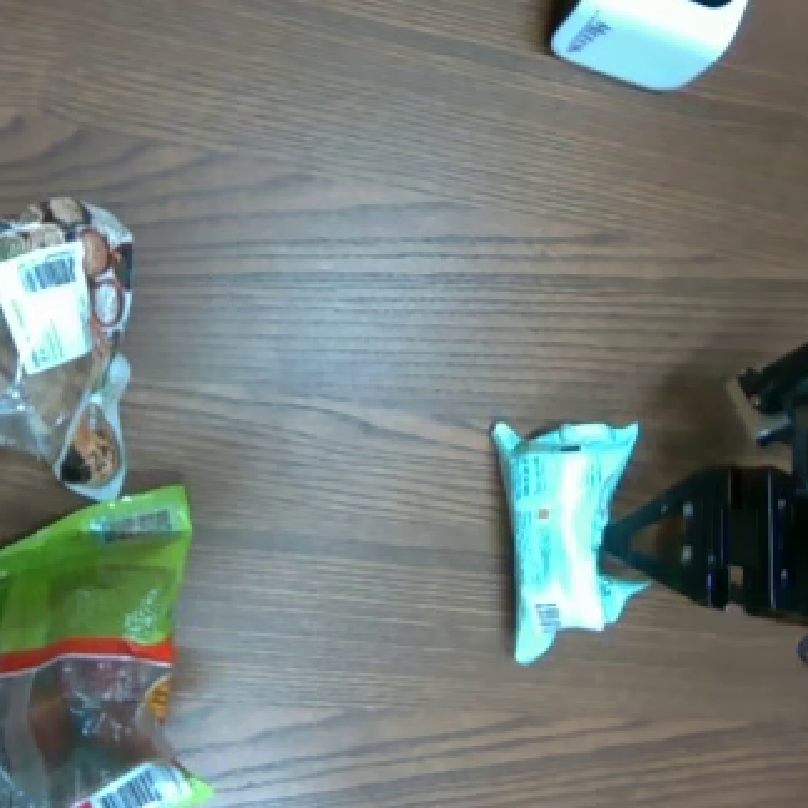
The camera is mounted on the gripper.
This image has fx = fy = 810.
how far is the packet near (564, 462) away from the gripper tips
36.9 cm.
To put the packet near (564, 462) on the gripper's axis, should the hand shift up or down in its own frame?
Down.
